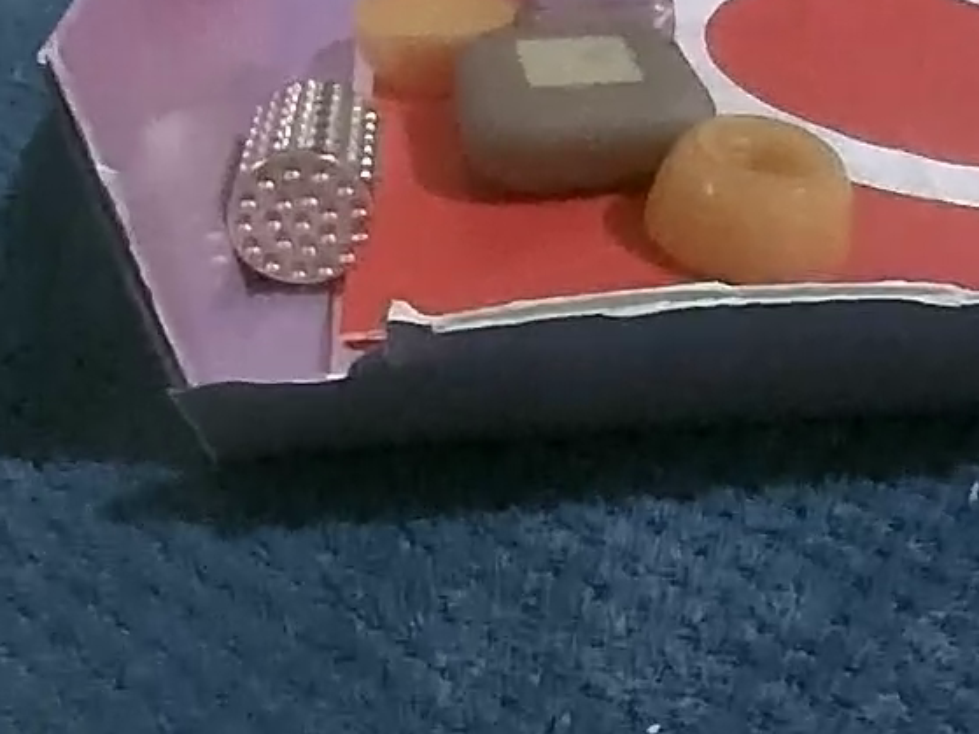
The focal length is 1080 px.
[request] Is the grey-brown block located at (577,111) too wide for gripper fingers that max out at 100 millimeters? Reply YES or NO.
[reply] NO
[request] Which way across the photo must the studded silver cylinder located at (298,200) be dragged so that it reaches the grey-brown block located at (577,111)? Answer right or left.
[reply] Right
